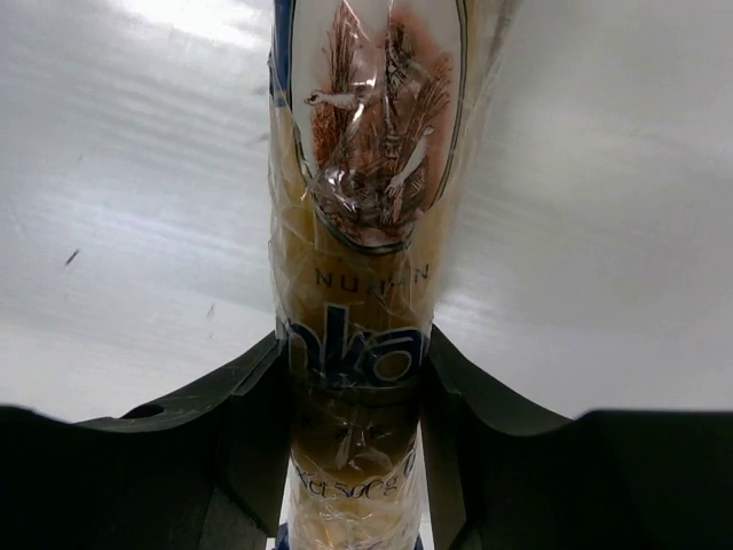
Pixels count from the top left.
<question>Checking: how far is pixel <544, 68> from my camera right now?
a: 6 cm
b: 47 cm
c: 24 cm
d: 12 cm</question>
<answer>d</answer>
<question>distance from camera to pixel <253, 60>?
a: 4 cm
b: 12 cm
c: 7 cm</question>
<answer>b</answer>
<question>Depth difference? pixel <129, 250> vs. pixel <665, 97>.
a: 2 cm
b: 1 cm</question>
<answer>a</answer>
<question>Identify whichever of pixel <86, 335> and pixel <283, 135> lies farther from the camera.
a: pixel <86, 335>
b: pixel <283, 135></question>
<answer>a</answer>
